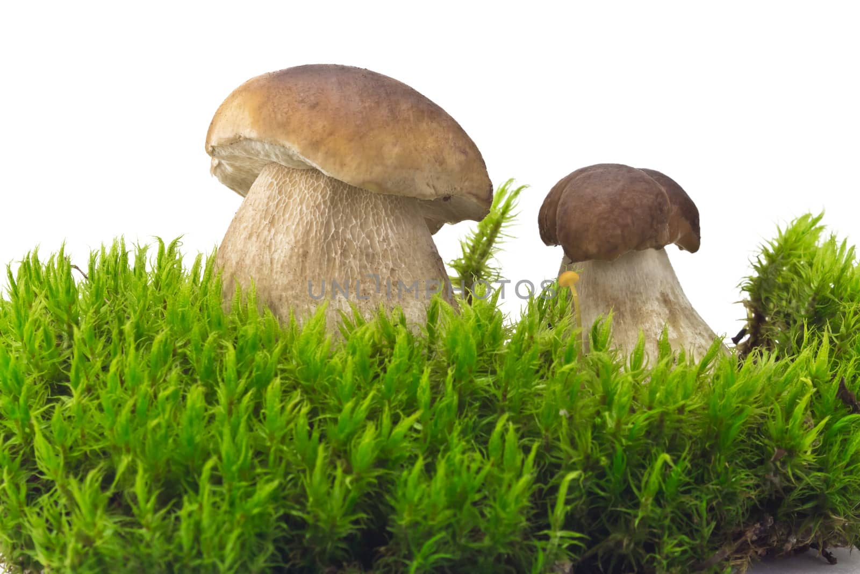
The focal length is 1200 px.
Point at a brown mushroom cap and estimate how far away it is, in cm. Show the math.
Pixel: (350, 139)
Edges: (219, 108), (484, 170)
Size in pixels = √((484 - 219)² + (170 - 108)²) = 272 px
Actual size ≈ 6.5 cm
Distance = focal length × actual size / size in pixels = 1200 × 6.5 / 272 = 28.7 cm
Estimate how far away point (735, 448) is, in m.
0.262
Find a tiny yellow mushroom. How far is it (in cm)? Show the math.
Pixel: (571, 283)
Edges: (567, 271), (584, 340)
Size in pixels = √((584 - 567)² + (340 - 271)²) = 71 px
Actual size ≈ 1.7 cm
Distance = focal length × actual size / size in pixels = 1200 × 1.7 / 71 = 28.7 cm
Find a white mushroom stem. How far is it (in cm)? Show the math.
Pixel: (329, 247)
Edges: (228, 228), (445, 269)
Size in pixels = √((445 - 228)² + (269 - 228)²) = 221 px
Actual size ≈ 5.6 cm
Distance = focal length × actual size / size in pixels = 1200 × 5.6 / 221 = 30.4 cm
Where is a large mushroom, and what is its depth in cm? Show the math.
Pixel: (339, 191)
Edges: (206, 144), (481, 217)
Size in pixels = √((481 - 206)² + (217 - 144)²) = 285 px
Actual size ≈ 7.1 cm
Distance = focal length × actual size / size in pixels = 1200 × 7.1 / 285 = 29.9 cm
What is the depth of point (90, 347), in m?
0.268
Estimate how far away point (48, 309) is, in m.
0.284
